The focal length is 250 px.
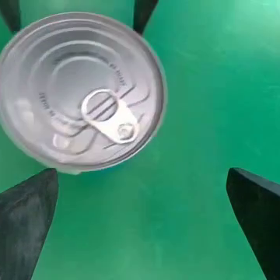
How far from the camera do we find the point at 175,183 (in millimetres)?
170

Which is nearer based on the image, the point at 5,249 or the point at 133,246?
the point at 5,249

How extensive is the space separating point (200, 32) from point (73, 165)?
151 millimetres

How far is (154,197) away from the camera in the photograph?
164 millimetres

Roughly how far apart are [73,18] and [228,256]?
0.549 feet

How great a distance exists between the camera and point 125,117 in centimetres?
13.0

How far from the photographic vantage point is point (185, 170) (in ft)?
0.569

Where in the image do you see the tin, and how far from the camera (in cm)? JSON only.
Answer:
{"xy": [80, 88], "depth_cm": 12.9}

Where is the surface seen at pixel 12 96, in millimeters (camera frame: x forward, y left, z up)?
(120, 62, 21)

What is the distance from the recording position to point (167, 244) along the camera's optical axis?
159 millimetres

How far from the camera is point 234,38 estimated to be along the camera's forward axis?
21.1 cm

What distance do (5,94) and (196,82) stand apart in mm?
131

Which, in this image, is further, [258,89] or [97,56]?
[258,89]

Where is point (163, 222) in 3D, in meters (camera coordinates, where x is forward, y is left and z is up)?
(0.161, -0.015, -0.052)

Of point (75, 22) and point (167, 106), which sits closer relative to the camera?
point (75, 22)

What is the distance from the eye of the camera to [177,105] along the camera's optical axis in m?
0.184

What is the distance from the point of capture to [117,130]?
12.9 centimetres

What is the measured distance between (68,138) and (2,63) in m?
0.047
